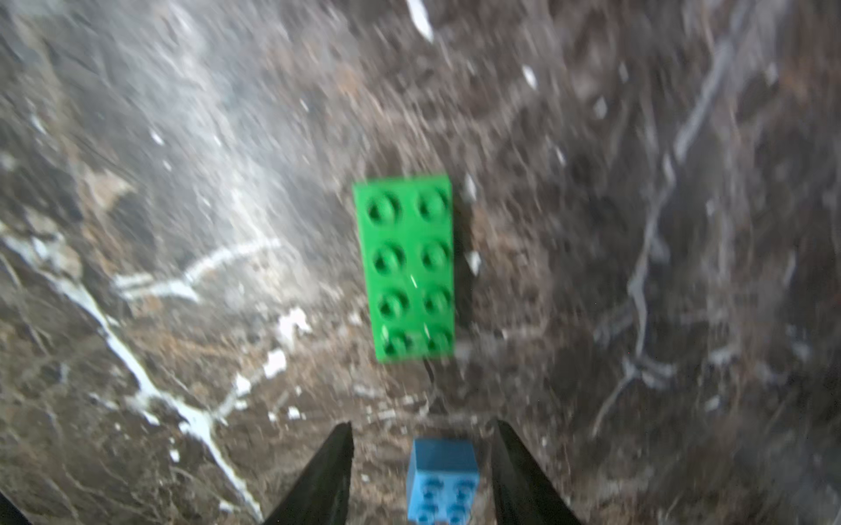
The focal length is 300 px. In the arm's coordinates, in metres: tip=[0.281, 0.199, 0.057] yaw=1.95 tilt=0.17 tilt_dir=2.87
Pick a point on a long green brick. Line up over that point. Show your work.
Long green brick: at (409, 268)
Where the gripper would land: (408, 349)
Gap right in the picture ≈ 0.000 m
Gap up in the picture ≈ 0.045 m
Picture right, in the arm's axes = (cos(yaw), sin(yaw)) = (cos(1.95), sin(1.95)) = (-0.370, 0.929)
Picture up, in the arm's axes = (-sin(yaw), cos(yaw)) = (-0.929, -0.370)
Move = gap right · picture right + gap up · picture up = 0.000 · (-0.370, 0.929) + 0.045 · (-0.929, -0.370) = (-0.042, -0.017) m
New position = tip + move = (0.281, 0.199) + (-0.042, -0.017) = (0.239, 0.182) m
Length of the move = √((-0.042)² + (-0.017)²) = 0.045 m
Lined up before the move (within 0.02 m)? 0.045 ≥ 0.02, so no
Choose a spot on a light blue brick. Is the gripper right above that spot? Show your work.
Light blue brick: at (442, 482)
Where the gripper would land: (408, 349)
Gap right in the picture ≈ 0.015 m
Gap up in the picture ≈ -0.060 m
Picture right, in the arm's axes = (cos(yaw), sin(yaw)) = (cos(1.95), sin(1.95)) = (-0.370, 0.929)
Picture up, in the arm's axes = (-sin(yaw), cos(yaw)) = (-0.929, -0.370)
Move = gap right · picture right + gap up · picture up = 0.015 · (-0.370, 0.929) + (-0.060) · (-0.929, -0.370) = (0.050, 0.036) m
New position = tip + move = (0.281, 0.199) + (0.050, 0.036) = (0.331, 0.235) m
Length of the move = √(0.050² + 0.036²) = 0.062 m
Lined up (within 0.02 m)? 0.062 ≥ 0.02, so no
